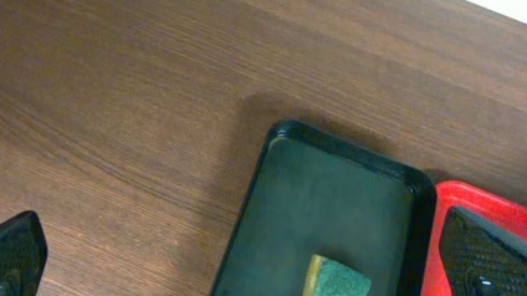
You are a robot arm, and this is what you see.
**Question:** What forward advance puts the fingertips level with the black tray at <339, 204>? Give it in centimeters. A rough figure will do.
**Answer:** 27 centimeters.

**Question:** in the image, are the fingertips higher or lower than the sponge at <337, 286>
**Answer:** Higher.

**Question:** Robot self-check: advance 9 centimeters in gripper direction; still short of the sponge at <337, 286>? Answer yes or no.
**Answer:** Yes.

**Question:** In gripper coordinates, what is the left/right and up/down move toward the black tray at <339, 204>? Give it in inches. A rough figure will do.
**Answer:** Right 4 inches and down 9 inches.

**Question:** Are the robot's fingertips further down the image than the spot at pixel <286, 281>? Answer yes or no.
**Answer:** No.

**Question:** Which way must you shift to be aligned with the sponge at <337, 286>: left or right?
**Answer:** Right.

